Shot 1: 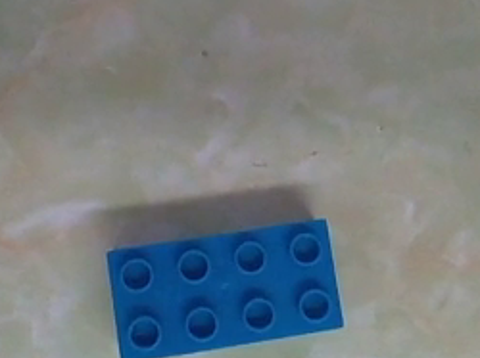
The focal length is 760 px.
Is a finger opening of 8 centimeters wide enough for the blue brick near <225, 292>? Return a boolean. true
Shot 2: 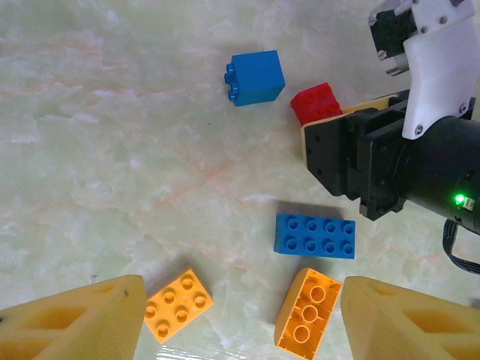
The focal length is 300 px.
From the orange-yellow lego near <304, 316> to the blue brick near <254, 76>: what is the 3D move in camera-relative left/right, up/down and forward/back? 4.0 centimeters to the left, then 19.1 centimeters up, then 0.5 centimeters forward
